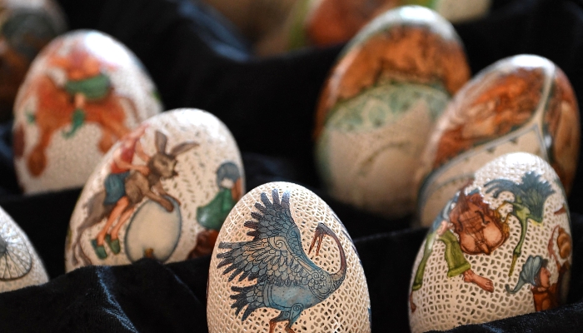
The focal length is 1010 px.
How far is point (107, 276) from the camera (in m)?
0.303
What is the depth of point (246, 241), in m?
0.279
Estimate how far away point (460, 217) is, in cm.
29.5
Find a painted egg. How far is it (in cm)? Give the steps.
Location: (386, 107)
Edges: (349, 202), (424, 7)
Size in the image = √((424 − 349)² + (202 − 7)²) = 209 px
Physical size ≈ 7.8 cm
Distance = focal length × physical size / size in the image = 1010 × 7.8 / 209 = 37.7 cm
